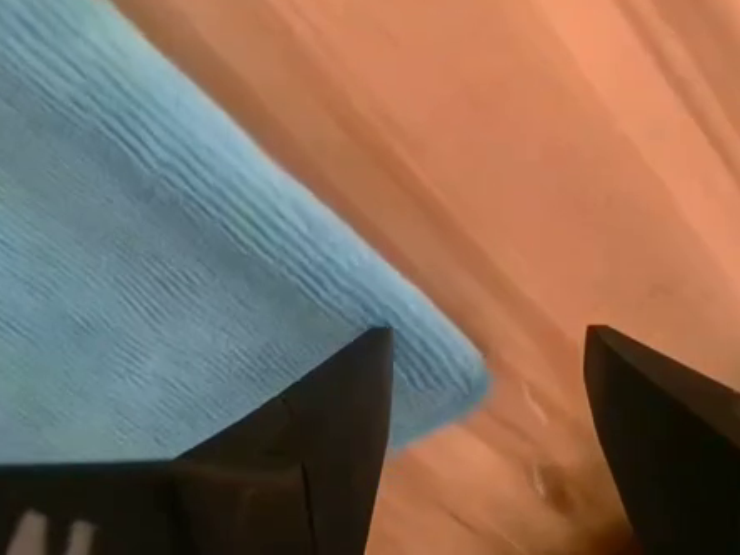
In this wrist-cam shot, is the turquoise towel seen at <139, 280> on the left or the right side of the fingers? Left, judging by the image.
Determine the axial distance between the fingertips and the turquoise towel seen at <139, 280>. That'd be 16 mm.
